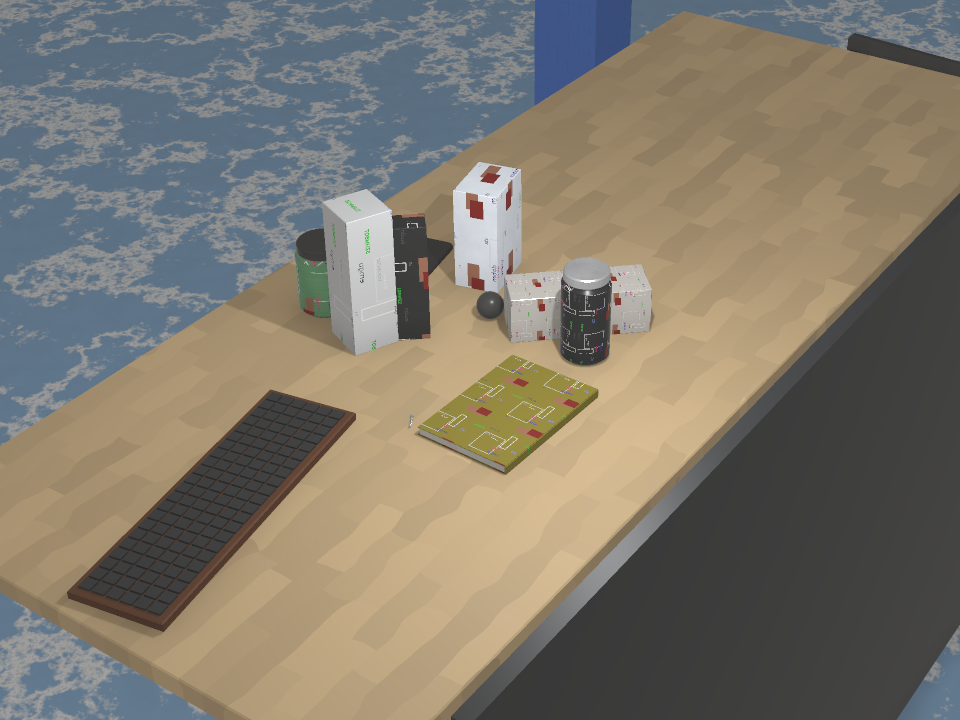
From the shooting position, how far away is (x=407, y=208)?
2554 mm

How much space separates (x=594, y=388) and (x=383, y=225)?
0.354 m

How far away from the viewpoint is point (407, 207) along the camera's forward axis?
8.388ft

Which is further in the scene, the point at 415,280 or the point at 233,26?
the point at 233,26

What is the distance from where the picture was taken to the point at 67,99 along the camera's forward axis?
511.1cm

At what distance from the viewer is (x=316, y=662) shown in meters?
1.717

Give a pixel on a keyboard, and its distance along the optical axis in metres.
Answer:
[211, 511], 1.904 metres

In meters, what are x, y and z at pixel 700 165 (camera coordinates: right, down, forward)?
(0.368, -0.324, 2.662)

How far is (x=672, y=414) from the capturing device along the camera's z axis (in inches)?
81.93

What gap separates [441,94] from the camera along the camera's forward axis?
5.099 m

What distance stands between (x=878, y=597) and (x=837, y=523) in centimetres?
37.6

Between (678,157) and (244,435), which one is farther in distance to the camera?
(678,157)

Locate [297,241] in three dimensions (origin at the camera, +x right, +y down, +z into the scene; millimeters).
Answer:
(-258, -167, 2252)

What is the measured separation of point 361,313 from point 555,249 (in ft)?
1.304

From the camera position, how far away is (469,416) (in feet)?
6.767

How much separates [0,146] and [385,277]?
3.031 meters

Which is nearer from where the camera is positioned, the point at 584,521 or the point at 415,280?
the point at 584,521

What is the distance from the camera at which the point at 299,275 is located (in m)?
2.261
